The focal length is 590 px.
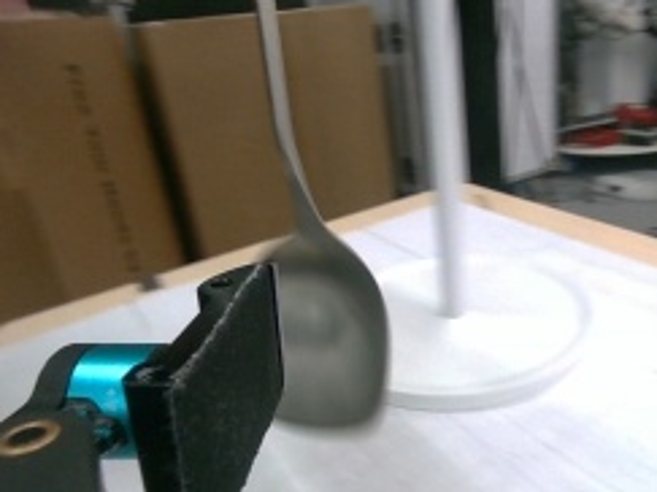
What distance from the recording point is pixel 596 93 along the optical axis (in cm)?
297.8

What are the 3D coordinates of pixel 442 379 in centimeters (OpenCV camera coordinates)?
(7.3, 8.6, 36.6)

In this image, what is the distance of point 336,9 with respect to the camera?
6.470ft

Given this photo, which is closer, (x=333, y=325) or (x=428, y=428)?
(x=333, y=325)

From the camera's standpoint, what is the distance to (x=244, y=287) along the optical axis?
0.297 ft

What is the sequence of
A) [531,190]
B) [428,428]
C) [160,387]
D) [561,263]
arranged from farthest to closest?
[531,190] > [561,263] > [428,428] > [160,387]

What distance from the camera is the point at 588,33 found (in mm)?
2906

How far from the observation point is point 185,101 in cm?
170.5

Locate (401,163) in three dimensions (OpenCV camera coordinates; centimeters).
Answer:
(29.9, -32.8, 235.7)

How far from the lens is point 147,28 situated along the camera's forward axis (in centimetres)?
163.0

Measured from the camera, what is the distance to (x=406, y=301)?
47.3cm

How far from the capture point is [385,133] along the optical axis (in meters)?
2.15

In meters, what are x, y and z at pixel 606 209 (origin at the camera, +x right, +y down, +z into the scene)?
(1.221, -0.163, 2.436)

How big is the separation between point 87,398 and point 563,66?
133.36 inches

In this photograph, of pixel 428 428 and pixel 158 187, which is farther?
pixel 158 187

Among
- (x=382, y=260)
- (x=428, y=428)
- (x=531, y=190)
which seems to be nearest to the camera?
(x=428, y=428)

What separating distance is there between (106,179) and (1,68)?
12.52 inches

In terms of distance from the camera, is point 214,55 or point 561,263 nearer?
point 561,263

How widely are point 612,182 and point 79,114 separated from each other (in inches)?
91.61

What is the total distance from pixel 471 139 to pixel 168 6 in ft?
3.21

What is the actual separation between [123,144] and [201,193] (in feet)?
0.84

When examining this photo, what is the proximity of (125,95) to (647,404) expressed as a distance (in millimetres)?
1544

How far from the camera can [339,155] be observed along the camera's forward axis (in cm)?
205.2
